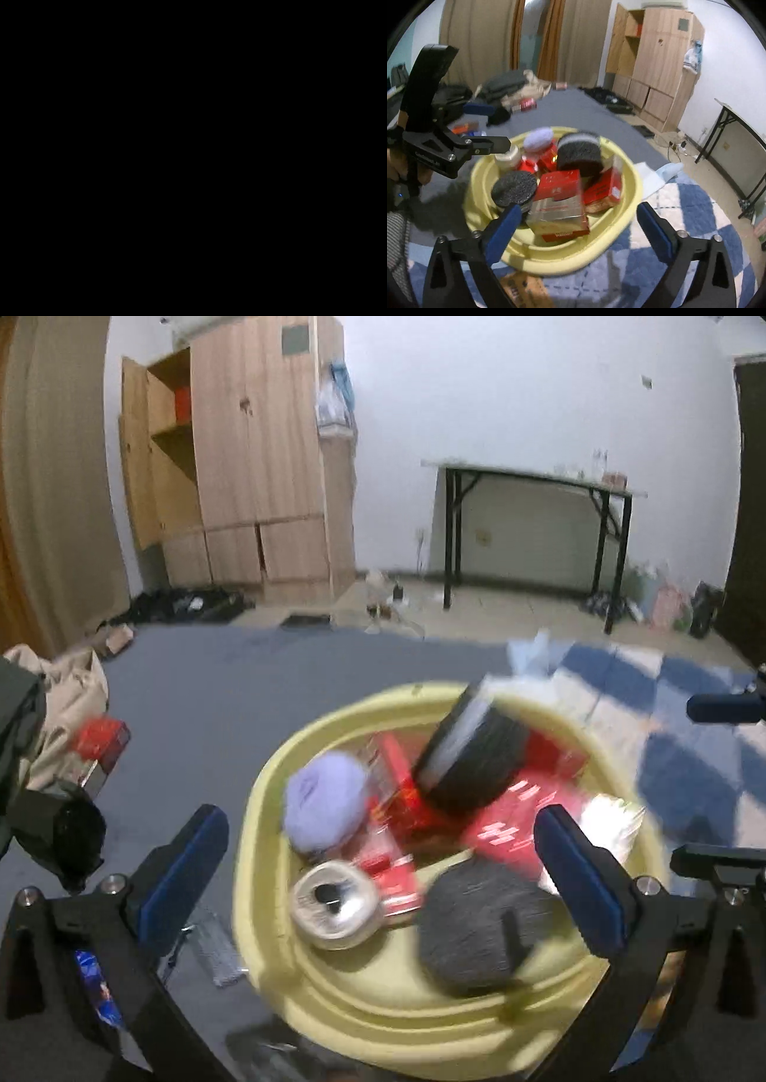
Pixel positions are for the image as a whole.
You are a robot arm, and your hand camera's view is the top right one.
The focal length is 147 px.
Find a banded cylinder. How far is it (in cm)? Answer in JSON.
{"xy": [579, 154], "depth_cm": 18.7}
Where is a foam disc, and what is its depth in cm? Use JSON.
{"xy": [514, 188], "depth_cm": 17.1}
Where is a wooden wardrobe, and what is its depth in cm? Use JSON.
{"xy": [654, 59], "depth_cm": 123.5}
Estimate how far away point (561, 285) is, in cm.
13.4
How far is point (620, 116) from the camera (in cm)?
165.6
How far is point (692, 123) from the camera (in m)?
1.414
